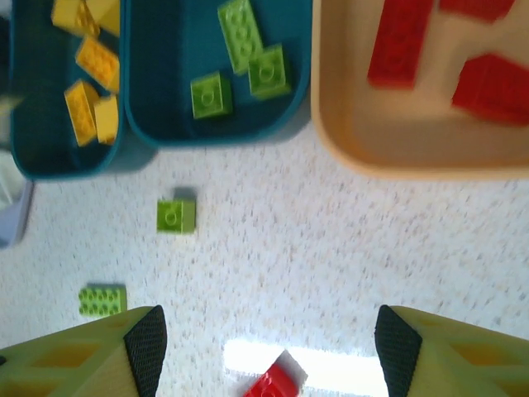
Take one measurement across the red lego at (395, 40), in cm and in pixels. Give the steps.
True span ~ 3.2 cm
Edges: (377, 36), (422, 47)
Span in the image = sqrt((422 - 377)**2 + (47 - 36)**2) = 46 px
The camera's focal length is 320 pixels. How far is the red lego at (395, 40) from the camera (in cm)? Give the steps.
Distance = focal length * true span / span in the image = 320 * 3.2 / 46 = 22.3 cm
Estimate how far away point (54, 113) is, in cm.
37.6
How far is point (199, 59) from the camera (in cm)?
32.1
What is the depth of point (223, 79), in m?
0.29
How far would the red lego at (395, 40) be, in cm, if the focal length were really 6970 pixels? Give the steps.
Distance = focal length * true span / span in the image = 6970 * 3.2 / 46 = 484.9 cm
